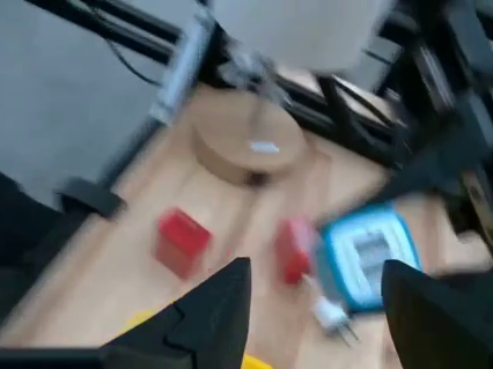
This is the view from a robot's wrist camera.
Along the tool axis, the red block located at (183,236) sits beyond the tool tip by 20.3 cm.
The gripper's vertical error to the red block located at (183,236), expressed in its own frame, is 8.0 cm down.
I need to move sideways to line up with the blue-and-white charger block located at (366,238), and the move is 2.2 cm right.
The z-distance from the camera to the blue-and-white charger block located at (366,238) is 14.4 cm.
